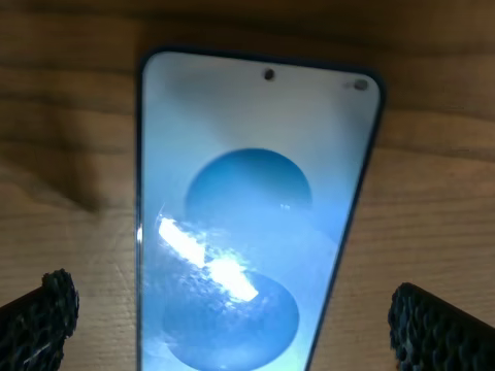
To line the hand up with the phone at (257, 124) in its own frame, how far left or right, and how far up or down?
Move 0.8 centimetres to the right and 4.4 centimetres up.

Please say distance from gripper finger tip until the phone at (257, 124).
It's 5.4 centimetres.

